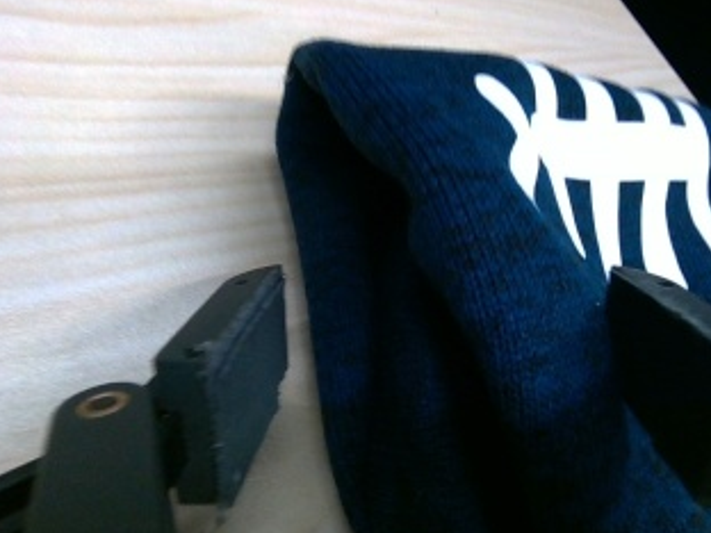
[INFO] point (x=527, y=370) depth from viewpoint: 8 centimeters.
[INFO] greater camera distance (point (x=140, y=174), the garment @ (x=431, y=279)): Point (x=140, y=174).
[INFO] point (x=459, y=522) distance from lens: 8 centimeters.
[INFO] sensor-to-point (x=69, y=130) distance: 12 centimeters.
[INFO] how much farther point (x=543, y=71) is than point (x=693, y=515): 5 centimeters.
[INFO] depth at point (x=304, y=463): 10 centimeters.
